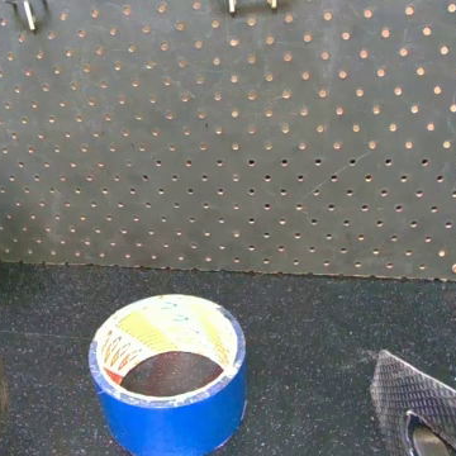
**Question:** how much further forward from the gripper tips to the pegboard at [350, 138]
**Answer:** 23.4 cm

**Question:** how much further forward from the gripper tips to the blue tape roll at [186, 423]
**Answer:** 6.7 cm

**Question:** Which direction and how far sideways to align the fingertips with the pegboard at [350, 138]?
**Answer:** right by 11.6 cm

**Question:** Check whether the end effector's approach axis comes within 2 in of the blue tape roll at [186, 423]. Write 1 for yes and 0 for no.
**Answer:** 0

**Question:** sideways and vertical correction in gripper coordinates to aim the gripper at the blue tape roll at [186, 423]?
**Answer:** left by 0.3 cm and down by 11.3 cm

